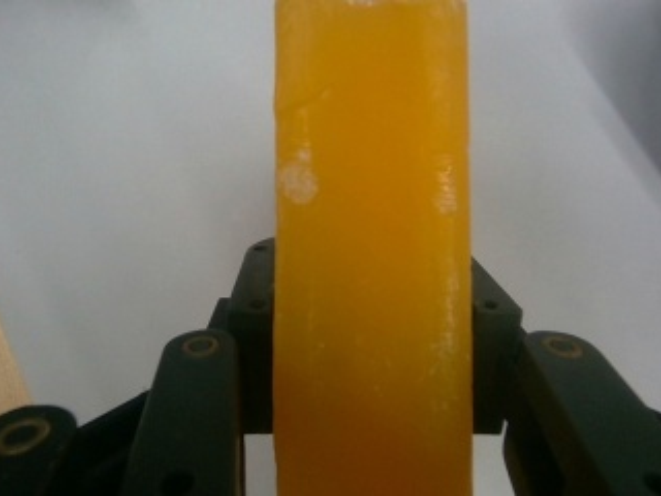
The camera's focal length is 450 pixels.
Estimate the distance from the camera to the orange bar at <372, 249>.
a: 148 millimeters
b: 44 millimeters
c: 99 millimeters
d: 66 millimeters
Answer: d
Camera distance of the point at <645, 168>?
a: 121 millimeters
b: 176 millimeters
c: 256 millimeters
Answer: b
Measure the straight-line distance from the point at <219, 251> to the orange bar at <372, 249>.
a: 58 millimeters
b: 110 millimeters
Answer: b
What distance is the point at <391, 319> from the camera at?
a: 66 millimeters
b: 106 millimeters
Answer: a
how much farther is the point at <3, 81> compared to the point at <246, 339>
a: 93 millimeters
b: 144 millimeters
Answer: a
